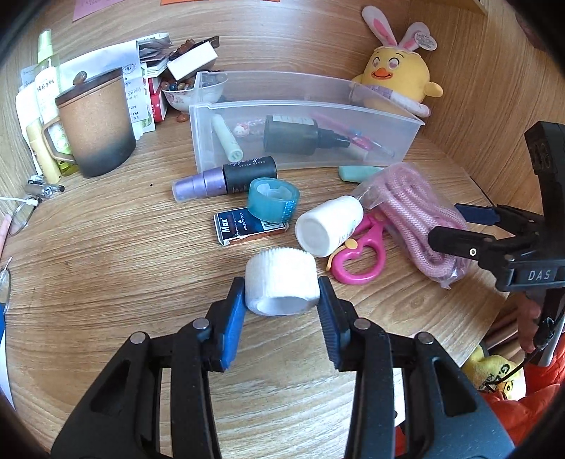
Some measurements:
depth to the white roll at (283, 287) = 9.6 cm
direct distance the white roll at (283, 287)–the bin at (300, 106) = 13.8 cm
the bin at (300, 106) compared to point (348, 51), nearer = the bin at (300, 106)
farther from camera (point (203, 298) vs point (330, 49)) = point (330, 49)
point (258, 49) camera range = 29.4 cm
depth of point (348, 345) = 6.8 cm
